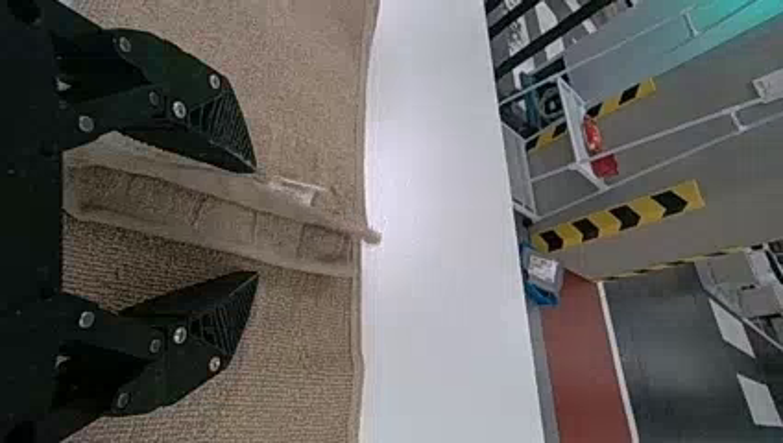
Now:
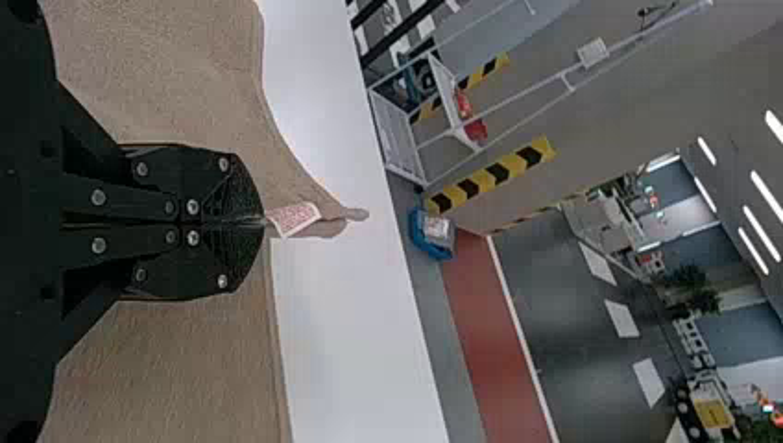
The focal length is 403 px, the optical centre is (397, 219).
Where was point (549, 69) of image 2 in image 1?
[713, 102]
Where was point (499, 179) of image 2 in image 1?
[626, 225]
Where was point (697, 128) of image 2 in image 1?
out of view
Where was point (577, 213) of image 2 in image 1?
[711, 264]
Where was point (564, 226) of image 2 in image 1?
[692, 278]
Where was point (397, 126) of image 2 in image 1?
[513, 151]
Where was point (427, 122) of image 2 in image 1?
[545, 153]
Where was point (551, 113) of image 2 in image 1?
[705, 155]
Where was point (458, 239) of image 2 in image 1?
[566, 283]
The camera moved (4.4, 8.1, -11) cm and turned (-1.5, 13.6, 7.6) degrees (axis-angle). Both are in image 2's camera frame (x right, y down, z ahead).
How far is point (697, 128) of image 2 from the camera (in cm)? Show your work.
Match in image 1: out of view, so can't triangulate
Depth ~ 219.1 cm
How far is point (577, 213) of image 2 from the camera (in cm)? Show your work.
Match in image 1: (711, 264)
Lens distortion: small
Corrected for the turn = (711, 264) rotated by (1.5, -13.6, -7.6) degrees = (581, 218)
Disparity in y = 218 - 213 = 5 px, too small to triangulate
Depth ~ 638.4 cm
